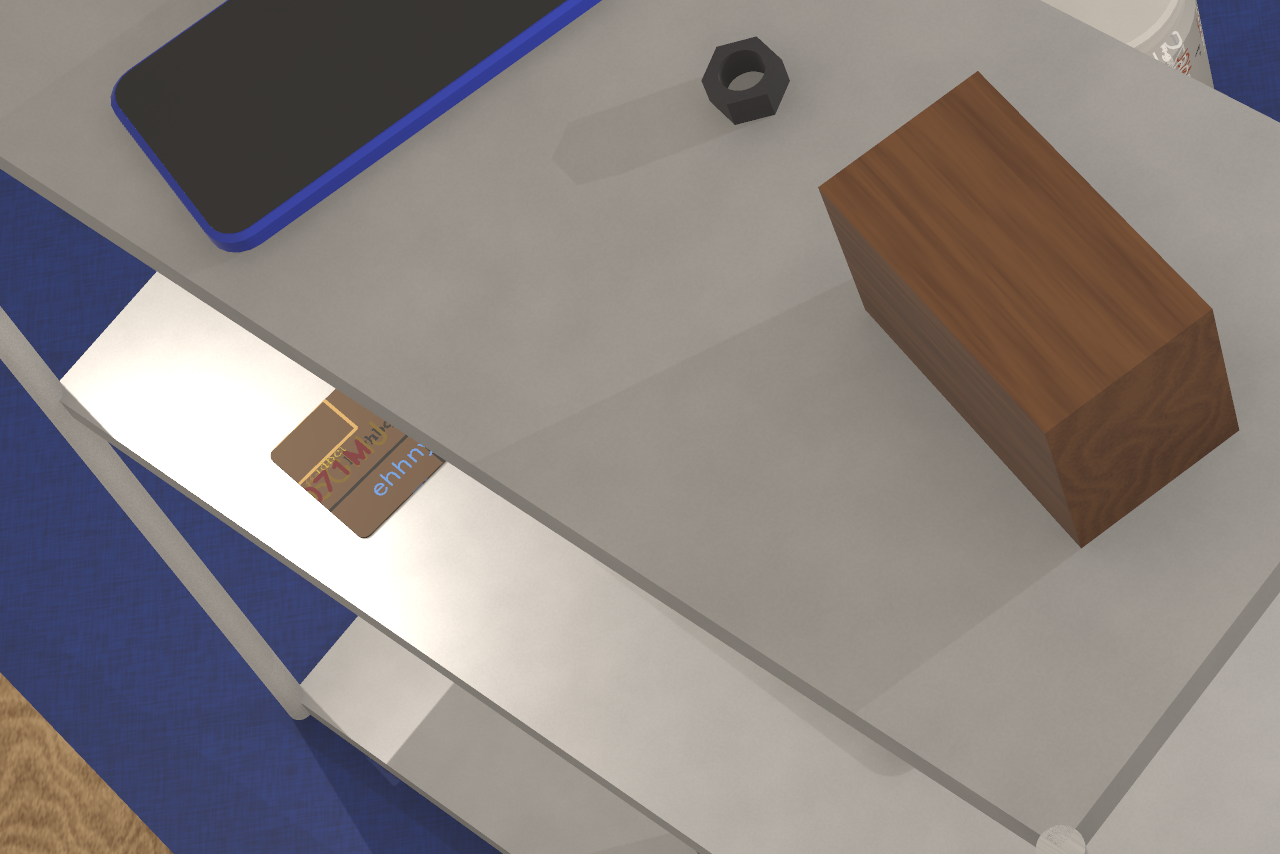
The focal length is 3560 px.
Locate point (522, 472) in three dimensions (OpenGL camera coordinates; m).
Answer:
(-0.030, -0.012, -0.911)

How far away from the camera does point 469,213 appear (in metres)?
0.955

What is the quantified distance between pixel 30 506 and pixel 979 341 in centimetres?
86.9

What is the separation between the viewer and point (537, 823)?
1463 mm

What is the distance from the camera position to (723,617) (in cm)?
87.7

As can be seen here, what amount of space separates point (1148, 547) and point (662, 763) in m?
0.336

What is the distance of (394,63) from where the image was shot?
97.5cm

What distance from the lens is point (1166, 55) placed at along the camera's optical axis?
56.09 inches

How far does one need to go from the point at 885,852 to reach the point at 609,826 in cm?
34.0

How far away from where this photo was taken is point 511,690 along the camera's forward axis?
118.9 cm

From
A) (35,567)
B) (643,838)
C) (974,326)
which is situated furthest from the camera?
(35,567)

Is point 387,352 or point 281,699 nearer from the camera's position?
point 387,352

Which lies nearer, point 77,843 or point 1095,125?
point 1095,125

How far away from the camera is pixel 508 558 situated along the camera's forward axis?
3.981ft

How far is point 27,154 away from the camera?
1.003 meters

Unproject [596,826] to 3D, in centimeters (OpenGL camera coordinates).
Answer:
(-1.8, -16.3, -145.5)

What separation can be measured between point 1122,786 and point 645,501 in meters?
0.144
